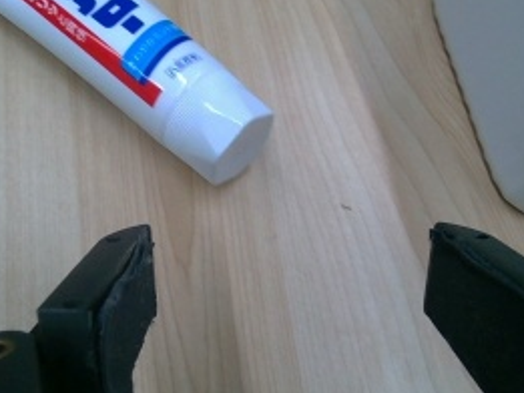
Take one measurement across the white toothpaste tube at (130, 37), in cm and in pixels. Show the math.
True size ≈ 3.9 cm
Edge pixels: (93, 85), (154, 7)
Size in the image = √((154 - 93)² + (85 - 7)²) = 99 px
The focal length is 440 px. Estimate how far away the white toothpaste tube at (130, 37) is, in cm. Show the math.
Depth = focal length · true size / size in the image = 440 · 3.9 / 99 = 17.3 cm
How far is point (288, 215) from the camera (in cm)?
18.9
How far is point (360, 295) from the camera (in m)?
0.182
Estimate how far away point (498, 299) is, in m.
0.075
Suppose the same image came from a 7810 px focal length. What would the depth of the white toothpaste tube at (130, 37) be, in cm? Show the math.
Depth = focal length · true size / size in the image = 7810 · 3.9 / 99 = 307.7 cm
